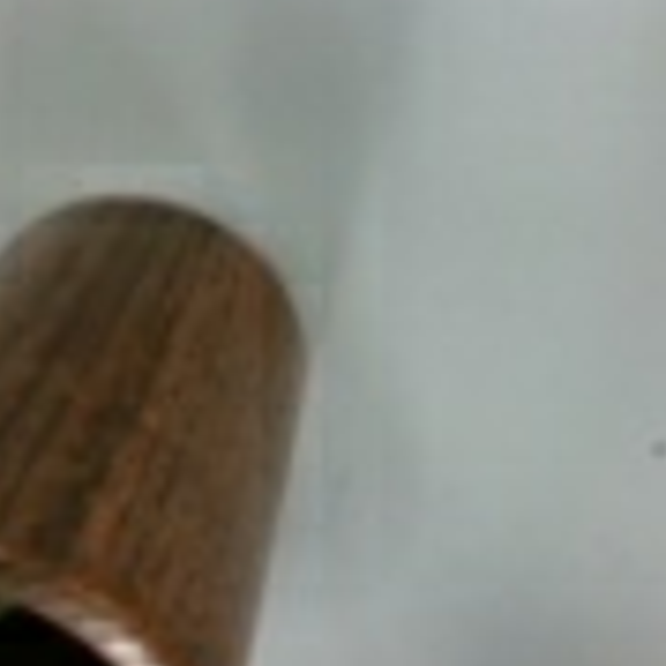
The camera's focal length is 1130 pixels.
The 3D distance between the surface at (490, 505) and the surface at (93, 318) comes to 14 centimeters.
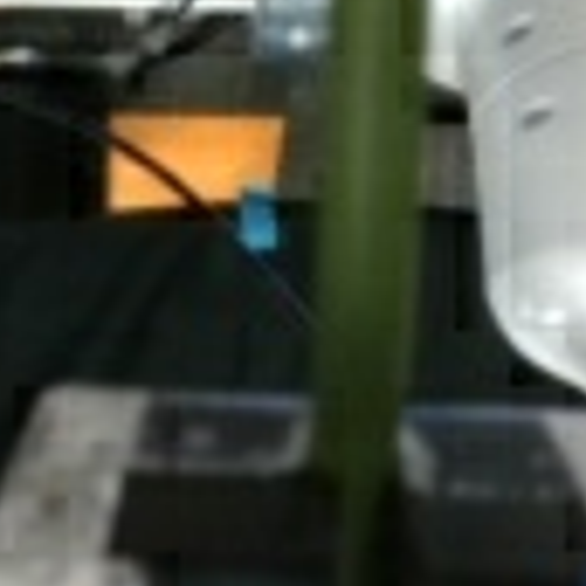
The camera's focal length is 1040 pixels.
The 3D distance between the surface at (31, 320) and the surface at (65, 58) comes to 106 centimeters.
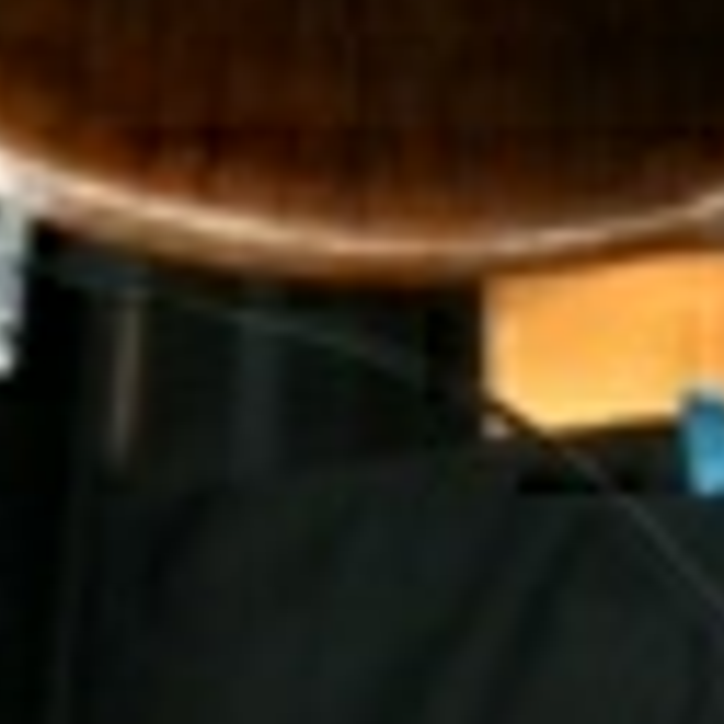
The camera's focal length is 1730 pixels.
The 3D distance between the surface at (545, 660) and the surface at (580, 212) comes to 106 centimeters.
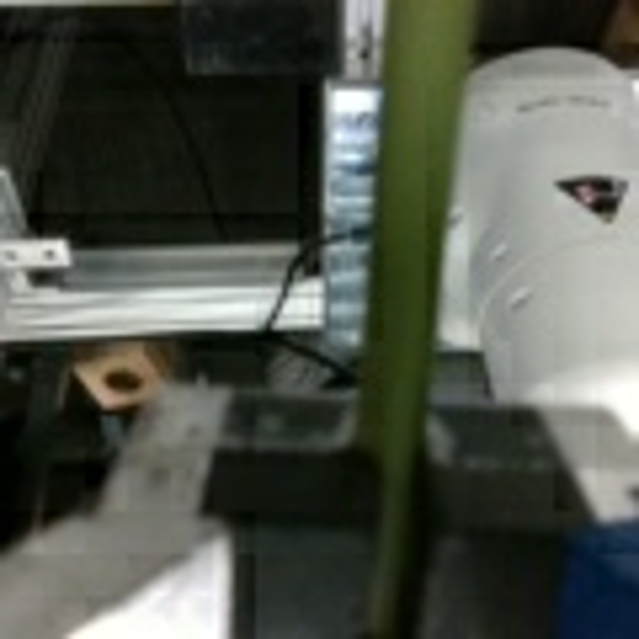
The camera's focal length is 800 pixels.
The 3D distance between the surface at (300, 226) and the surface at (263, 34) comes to 89 centimeters.
